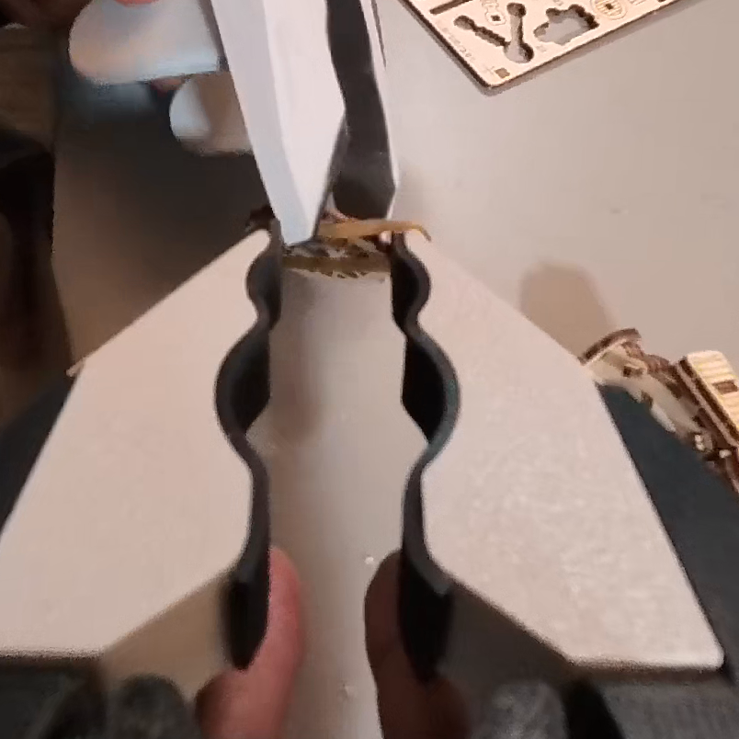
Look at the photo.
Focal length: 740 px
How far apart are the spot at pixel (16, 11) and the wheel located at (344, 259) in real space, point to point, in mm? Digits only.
120
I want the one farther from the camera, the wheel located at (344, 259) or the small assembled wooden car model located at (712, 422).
small assembled wooden car model
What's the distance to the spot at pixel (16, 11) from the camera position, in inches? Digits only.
7.3
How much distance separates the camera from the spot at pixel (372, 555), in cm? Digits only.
19.0
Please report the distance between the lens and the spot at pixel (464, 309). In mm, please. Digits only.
109
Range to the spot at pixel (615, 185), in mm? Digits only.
245
